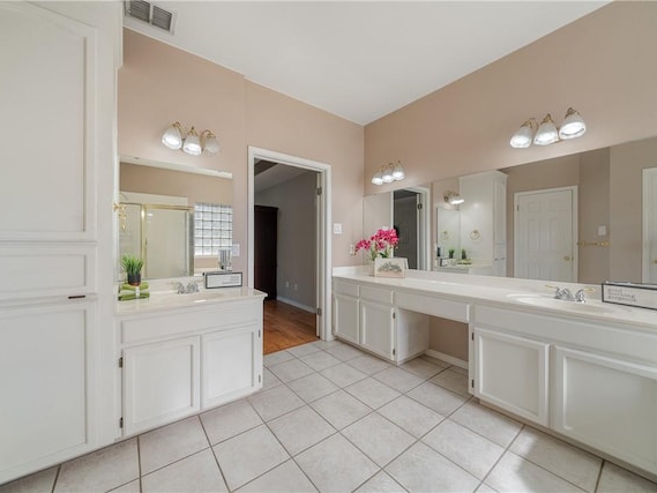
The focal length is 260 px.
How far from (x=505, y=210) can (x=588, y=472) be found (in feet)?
5.93

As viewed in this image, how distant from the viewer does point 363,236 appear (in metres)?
3.53

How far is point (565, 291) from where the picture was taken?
1.93 meters

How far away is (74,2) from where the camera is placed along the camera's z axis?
1.23m

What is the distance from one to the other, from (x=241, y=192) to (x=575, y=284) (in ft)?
9.24

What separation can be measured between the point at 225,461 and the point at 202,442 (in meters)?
0.23

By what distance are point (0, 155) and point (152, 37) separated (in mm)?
1529

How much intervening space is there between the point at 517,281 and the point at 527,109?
4.65 feet

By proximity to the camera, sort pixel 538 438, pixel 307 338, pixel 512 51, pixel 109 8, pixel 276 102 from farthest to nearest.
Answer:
pixel 307 338
pixel 276 102
pixel 512 51
pixel 538 438
pixel 109 8

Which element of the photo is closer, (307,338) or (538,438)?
(538,438)

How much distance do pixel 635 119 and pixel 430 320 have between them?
214 cm

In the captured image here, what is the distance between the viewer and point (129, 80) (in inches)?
74.9

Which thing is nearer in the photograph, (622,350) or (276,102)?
(622,350)

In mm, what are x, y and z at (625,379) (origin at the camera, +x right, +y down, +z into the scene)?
(1543, 695, 1431)

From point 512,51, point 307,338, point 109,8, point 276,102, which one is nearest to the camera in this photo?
point 109,8

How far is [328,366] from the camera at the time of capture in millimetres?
2555

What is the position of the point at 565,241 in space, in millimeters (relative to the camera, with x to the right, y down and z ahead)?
(1800, -35, 2071)

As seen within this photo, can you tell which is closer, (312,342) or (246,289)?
(246,289)

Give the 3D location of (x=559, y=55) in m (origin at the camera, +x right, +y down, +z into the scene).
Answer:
(1.72, -1.43, 2.02)

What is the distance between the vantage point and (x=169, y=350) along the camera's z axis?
5.22ft

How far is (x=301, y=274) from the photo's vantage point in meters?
4.93

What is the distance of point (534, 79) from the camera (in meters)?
2.15

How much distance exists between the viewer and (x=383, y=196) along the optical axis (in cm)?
335
